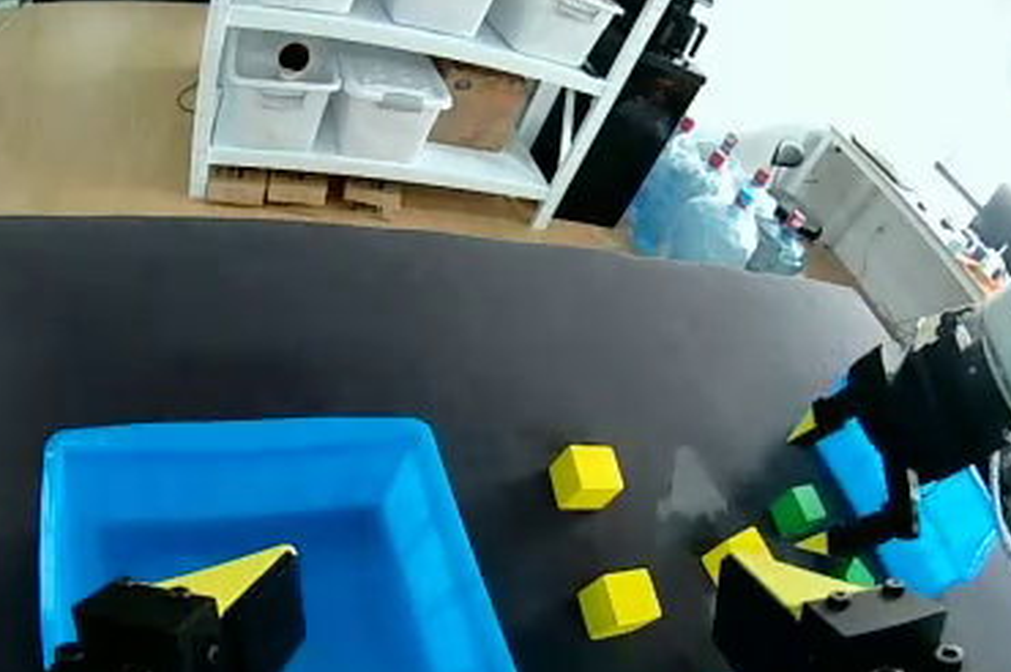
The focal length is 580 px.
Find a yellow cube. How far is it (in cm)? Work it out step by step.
Position in the image: (586, 471)
Opposite edges: (553, 478), (621, 478)
Apparent size = 621 - 553 = 68 px
True size: about 4.1 cm
Distance = focal length * true size / apparent size = 580 * 4.1 / 68 = 35.0 cm
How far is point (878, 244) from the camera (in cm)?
280.7
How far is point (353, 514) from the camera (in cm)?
27.9
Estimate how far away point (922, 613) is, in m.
0.064
